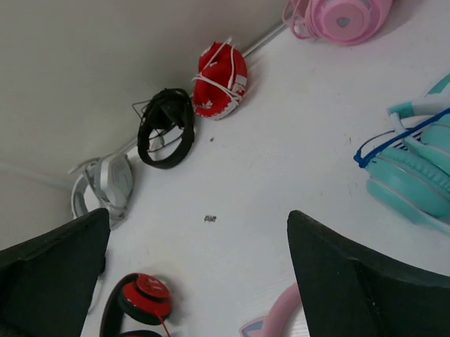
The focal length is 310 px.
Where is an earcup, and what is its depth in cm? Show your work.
Pixel: (410, 176)
Edges: (405, 198), (428, 161)
Apparent span = √((428 - 405)² + (198 - 161)²) = 44 px
Actual span ≈ 4.0 cm
Distance from the camera = focal length · actual span / apparent span = 310 · 4.0 / 44 = 28.2 cm
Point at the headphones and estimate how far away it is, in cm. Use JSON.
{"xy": [343, 17], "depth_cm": 42.8}
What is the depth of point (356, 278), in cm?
8.0
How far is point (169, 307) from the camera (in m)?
0.522
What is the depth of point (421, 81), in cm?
38.6
